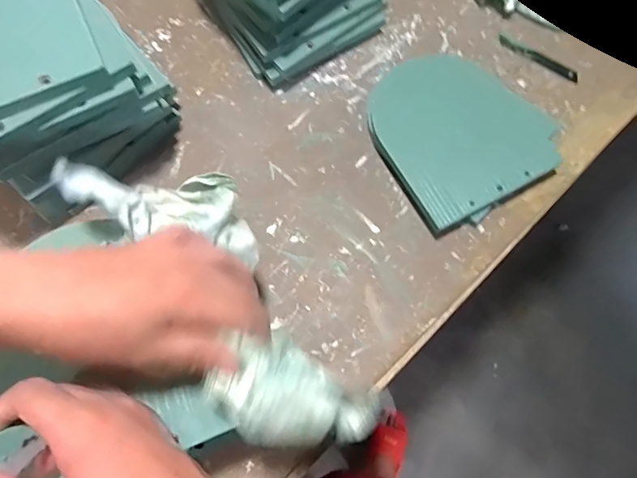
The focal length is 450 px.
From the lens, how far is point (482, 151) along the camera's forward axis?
1.490ft

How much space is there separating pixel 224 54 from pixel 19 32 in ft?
0.646

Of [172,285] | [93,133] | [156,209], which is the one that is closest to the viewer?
[172,285]

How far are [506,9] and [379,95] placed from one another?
189 mm

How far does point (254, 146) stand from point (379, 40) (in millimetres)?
196

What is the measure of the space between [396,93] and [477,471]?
1181 millimetres

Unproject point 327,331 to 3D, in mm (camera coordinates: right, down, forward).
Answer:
(9, 85, 414)

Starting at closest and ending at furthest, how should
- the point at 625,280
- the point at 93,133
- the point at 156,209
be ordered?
the point at 156,209
the point at 93,133
the point at 625,280

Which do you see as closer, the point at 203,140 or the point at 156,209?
the point at 156,209

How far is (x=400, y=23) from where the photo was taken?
1.748 ft

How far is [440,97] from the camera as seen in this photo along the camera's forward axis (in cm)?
47.4

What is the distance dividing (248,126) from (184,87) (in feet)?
0.295

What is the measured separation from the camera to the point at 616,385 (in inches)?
57.96

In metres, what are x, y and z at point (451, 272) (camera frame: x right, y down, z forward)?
(0.127, 0.032, 0.432)

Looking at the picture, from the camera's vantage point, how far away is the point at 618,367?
4.984 feet

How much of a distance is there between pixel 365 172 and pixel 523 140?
0.159 meters

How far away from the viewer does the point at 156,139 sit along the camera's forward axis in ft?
1.526

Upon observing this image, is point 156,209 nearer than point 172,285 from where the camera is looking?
No

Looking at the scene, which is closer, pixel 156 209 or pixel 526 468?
pixel 156 209

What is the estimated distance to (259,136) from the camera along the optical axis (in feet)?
1.566

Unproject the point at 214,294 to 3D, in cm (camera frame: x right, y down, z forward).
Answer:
(-5.9, 3.2, 25.7)

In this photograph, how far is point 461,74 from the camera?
0.478 m

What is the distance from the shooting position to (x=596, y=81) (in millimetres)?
504
